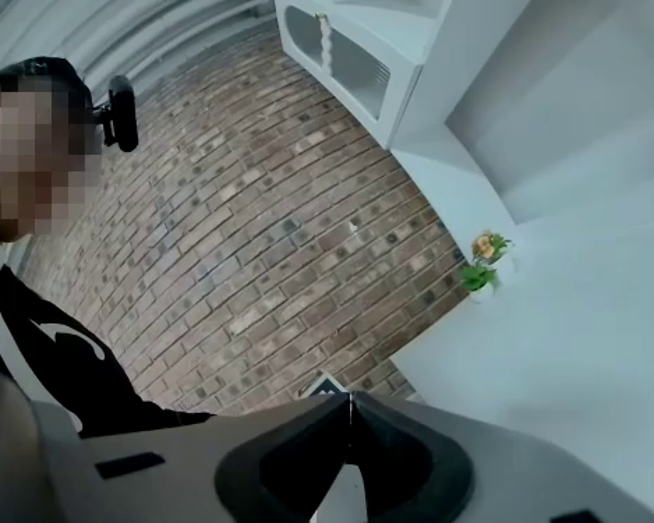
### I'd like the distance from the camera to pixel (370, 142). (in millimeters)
747

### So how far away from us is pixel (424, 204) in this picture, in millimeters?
708

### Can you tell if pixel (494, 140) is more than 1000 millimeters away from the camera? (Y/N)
N

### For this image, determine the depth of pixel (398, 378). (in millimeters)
626

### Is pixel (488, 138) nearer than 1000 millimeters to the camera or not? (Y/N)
Y

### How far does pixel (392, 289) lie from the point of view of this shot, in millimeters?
670

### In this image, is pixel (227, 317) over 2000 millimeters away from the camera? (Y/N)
N

